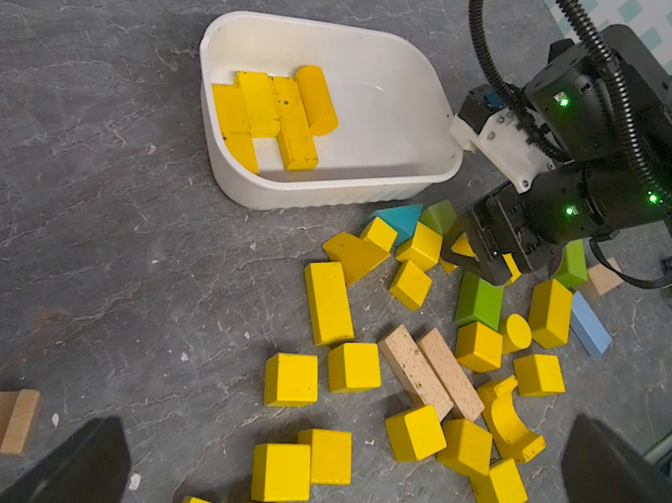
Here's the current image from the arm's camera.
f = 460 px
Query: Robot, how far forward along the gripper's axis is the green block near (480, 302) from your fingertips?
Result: 274 mm
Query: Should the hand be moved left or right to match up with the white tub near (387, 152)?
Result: right
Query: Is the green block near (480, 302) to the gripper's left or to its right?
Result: right
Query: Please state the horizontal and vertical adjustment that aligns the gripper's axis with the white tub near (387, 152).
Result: 52 mm right, then 105 mm down
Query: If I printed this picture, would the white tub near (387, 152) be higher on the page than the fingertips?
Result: yes
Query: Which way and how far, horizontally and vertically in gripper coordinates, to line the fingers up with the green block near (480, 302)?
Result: 130 mm right, then 195 mm down
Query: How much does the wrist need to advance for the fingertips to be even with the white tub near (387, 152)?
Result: 394 mm
